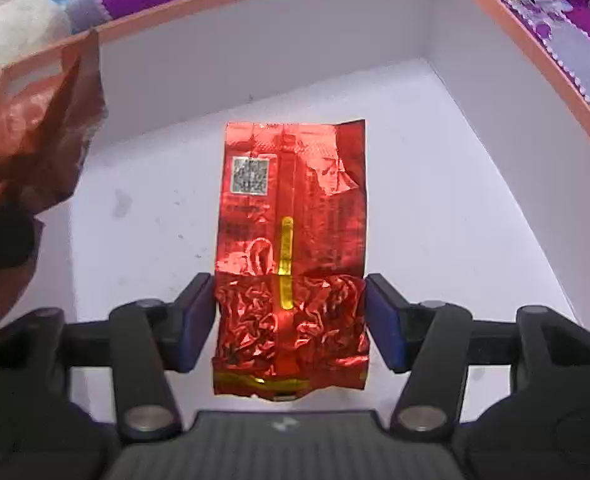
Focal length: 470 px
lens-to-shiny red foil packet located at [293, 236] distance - 14.9 centimeters
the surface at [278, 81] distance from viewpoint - 36.2 centimeters
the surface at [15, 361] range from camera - 7.6 centimeters
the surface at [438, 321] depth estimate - 9.2 centimeters
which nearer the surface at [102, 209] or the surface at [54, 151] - the surface at [54, 151]
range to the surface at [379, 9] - 32.2 centimeters
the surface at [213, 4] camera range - 28.2 centimeters
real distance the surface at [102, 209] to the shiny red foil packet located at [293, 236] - 25.1 centimeters
